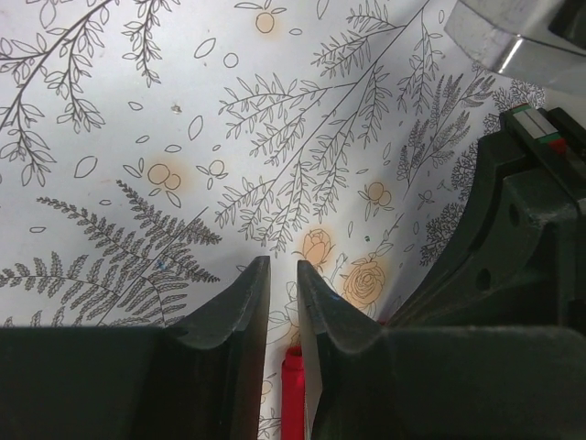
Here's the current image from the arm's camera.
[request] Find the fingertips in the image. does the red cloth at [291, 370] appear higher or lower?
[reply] Lower
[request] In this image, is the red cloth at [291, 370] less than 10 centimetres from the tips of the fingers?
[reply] Yes
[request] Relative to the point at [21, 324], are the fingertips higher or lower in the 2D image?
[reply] Higher
